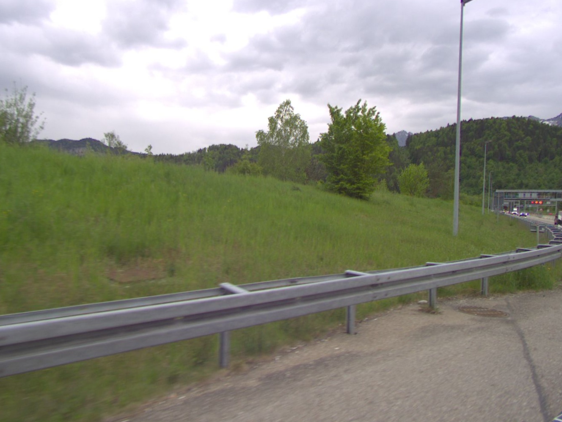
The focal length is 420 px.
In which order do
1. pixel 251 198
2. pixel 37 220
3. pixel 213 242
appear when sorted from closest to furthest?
pixel 37 220 < pixel 213 242 < pixel 251 198

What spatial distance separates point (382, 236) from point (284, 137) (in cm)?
2414

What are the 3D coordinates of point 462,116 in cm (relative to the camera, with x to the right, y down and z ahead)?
(771, -391, 1915)

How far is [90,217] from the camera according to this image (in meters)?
7.35

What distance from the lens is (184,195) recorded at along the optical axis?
1071 centimetres

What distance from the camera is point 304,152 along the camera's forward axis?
3818 centimetres

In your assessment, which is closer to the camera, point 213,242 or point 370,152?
point 213,242

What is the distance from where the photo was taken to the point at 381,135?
26.6m

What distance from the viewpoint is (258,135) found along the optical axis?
39742mm

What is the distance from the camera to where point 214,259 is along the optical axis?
7.13m

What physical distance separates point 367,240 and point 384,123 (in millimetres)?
17319

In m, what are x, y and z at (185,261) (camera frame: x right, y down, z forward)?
(-1.56, 0.80, 6.75)

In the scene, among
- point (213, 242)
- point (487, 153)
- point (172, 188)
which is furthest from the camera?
point (487, 153)

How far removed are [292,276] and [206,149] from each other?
20.6 meters

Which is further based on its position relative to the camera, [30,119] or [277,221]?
[30,119]

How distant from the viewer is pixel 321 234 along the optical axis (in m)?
11.3

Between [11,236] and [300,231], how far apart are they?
6771 mm

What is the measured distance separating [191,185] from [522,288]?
858 centimetres

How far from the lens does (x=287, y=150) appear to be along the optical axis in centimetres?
3669

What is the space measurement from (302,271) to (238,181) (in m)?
9.72

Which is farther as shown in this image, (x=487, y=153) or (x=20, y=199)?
(x=487, y=153)

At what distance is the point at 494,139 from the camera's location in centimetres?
6305

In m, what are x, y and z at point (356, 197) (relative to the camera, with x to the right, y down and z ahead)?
(4.51, -0.81, 26.38)
